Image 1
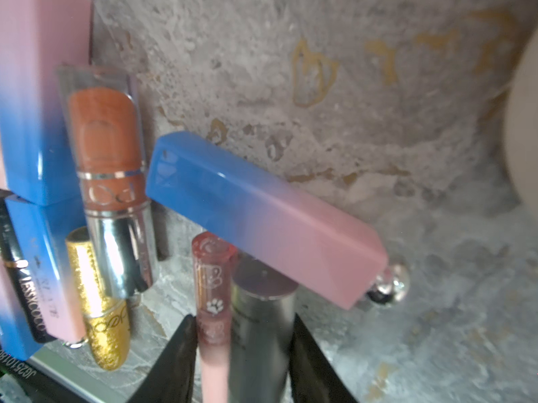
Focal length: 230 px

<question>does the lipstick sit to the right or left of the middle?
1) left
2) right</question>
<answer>1)</answer>
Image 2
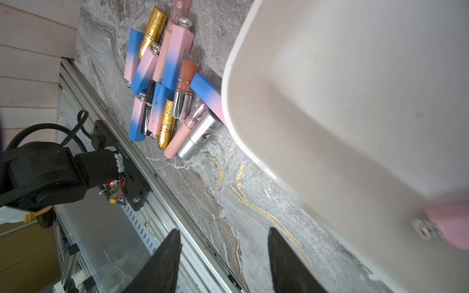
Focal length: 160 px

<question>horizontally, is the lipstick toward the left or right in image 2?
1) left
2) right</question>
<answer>1)</answer>
